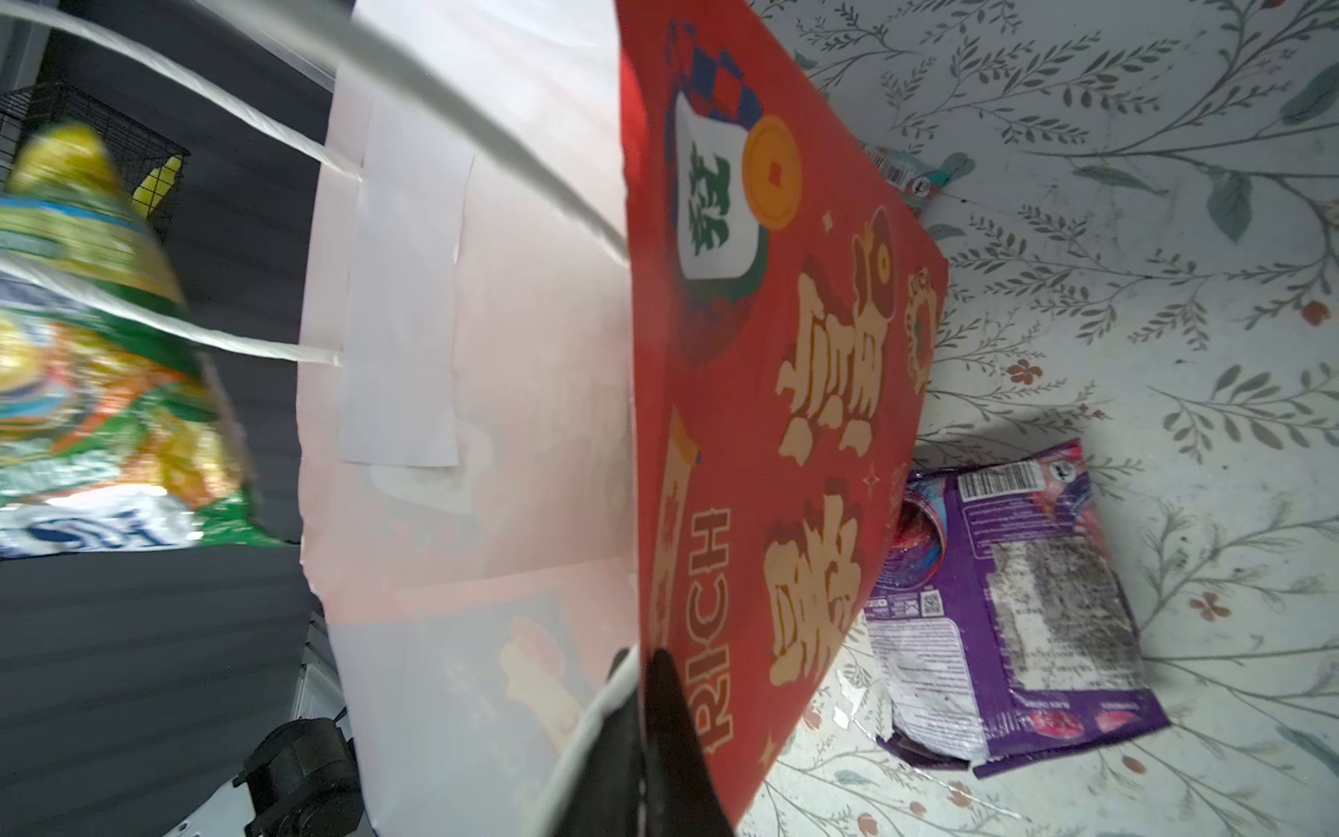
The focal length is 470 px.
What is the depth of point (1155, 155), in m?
0.256
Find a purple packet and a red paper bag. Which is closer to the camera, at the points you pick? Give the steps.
Purple packet: pixel (997, 612), depth ≈ 22.7 cm
Red paper bag: pixel (788, 266), depth ≈ 8.9 cm
Depths: 8.9 < 22.7
Answer: red paper bag
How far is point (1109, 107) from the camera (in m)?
0.270
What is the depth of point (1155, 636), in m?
0.231
